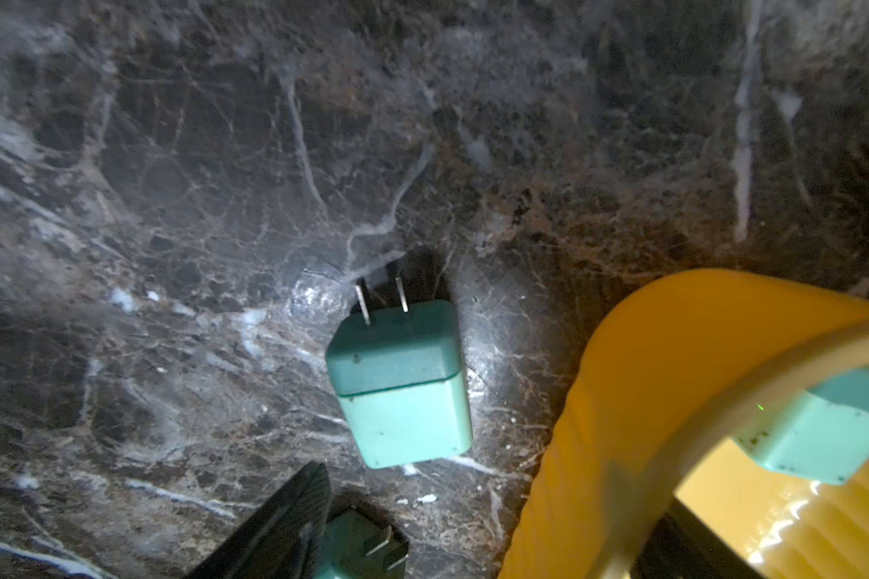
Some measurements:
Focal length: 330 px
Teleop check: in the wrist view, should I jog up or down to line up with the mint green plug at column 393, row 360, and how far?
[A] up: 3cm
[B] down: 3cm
A

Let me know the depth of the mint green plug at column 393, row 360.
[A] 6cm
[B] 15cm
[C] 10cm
C

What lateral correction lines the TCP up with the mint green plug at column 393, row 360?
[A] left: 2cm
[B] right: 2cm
A

